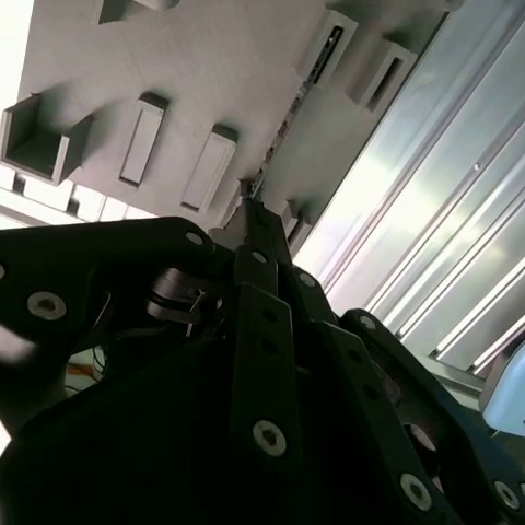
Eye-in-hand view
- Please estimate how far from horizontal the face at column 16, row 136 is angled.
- about 86°
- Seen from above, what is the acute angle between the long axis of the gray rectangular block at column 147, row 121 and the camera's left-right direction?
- about 66°
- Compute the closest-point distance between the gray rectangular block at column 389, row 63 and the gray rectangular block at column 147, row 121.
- about 105 mm
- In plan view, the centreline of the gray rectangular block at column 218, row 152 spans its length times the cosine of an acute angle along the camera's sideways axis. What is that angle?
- about 63°
